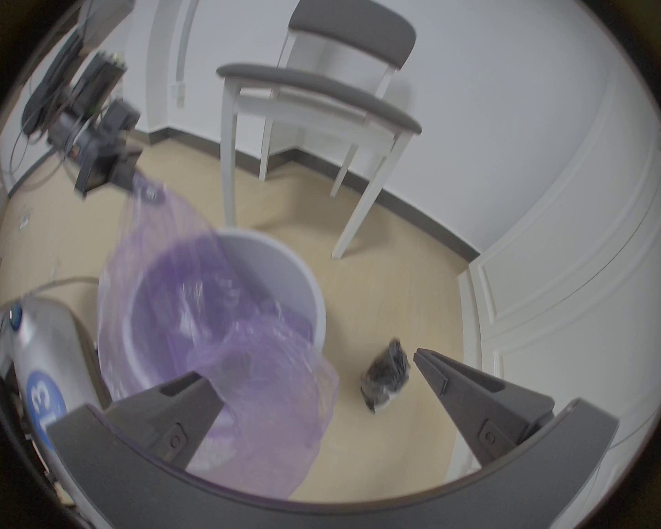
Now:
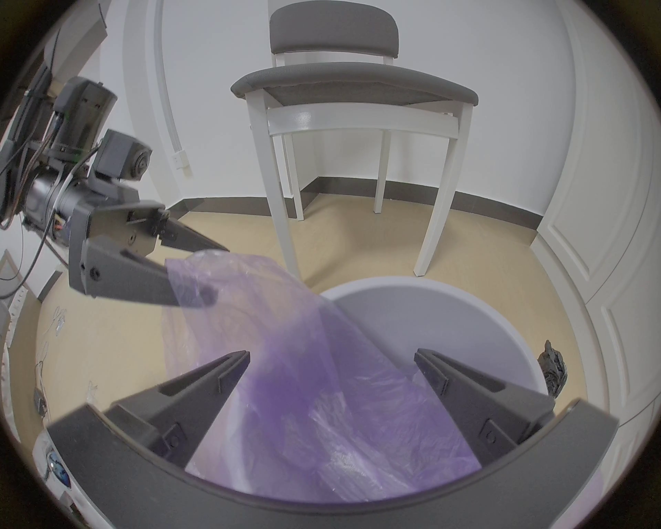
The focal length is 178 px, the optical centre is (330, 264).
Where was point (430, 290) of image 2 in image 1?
[278, 251]
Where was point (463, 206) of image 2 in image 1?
[413, 220]
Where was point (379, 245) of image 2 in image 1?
[315, 224]
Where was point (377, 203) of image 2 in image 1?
[334, 188]
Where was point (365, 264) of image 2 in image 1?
[294, 234]
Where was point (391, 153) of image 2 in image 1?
[364, 150]
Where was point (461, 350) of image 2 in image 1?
[294, 302]
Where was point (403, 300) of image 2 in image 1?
[263, 253]
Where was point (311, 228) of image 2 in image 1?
[267, 190]
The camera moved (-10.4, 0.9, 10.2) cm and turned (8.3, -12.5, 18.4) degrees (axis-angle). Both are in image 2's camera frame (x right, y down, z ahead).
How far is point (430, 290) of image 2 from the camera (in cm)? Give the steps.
Match in image 1: (278, 251)
Lens distortion: too large to triangulate
Depth ≈ 14.5 cm
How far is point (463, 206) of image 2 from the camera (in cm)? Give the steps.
Match in image 1: (413, 220)
Lens distortion: too large to triangulate
Depth ≈ 73.2 cm
